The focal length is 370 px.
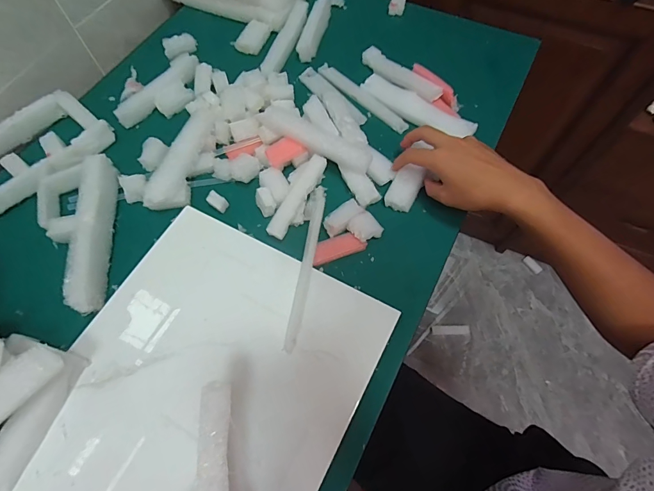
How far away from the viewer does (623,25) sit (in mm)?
590

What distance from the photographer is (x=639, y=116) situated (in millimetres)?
742

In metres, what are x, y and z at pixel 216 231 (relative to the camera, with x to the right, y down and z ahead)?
(-0.137, -0.018, 0.464)

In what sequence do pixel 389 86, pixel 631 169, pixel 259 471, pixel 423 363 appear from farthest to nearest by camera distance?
pixel 423 363
pixel 631 169
pixel 389 86
pixel 259 471

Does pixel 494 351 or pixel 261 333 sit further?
pixel 494 351

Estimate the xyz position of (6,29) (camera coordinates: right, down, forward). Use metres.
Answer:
(-0.416, -0.281, 0.487)

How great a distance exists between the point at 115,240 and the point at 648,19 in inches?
32.53

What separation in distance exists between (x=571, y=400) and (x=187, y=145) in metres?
1.136

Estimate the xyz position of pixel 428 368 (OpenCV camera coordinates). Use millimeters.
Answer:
(289, 352, 1073)

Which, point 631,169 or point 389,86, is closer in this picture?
point 389,86

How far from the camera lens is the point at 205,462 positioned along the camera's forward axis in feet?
0.907

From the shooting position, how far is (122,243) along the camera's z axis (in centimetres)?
46.4

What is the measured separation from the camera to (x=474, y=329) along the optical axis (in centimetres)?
112.1

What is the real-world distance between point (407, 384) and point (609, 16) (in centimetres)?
65.3

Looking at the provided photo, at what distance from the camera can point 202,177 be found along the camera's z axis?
19.65 inches

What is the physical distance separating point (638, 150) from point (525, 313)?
0.552 metres

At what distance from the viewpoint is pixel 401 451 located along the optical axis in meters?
0.508

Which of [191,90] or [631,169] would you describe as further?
[631,169]

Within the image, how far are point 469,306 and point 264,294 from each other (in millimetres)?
892

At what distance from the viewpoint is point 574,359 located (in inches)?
41.56

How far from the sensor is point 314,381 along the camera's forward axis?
39.1cm

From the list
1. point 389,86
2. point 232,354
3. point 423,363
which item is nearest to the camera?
point 232,354

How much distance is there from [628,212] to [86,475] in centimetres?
111.7
